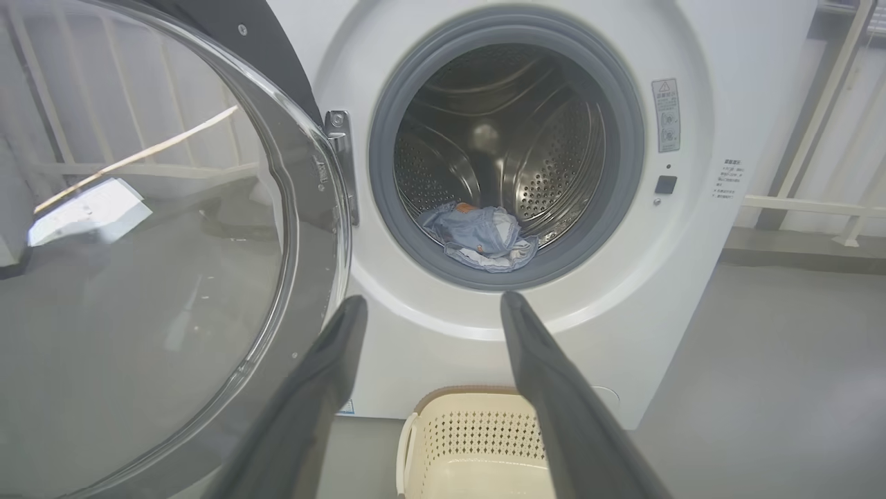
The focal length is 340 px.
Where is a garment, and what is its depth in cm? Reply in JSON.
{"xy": [475, 231], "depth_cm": 55.4}
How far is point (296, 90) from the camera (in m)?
0.315
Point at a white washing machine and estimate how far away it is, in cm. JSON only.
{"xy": [512, 115], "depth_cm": 72.7}
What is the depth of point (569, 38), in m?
0.352
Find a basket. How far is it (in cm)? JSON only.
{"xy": [472, 448], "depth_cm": 58.9}
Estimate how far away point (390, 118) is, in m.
0.398
